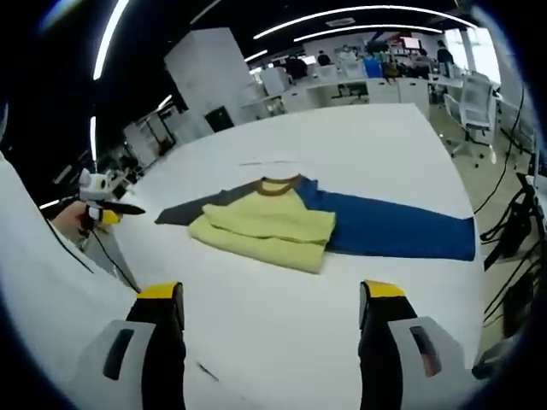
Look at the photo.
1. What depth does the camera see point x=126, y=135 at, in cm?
406.0 cm.
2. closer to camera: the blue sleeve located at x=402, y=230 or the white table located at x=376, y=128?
The blue sleeve.
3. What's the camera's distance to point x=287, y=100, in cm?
217.2 cm.
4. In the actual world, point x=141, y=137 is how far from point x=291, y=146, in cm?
604.5 cm.
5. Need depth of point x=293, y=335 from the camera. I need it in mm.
201 mm.
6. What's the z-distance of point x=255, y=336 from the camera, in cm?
21.6 cm.
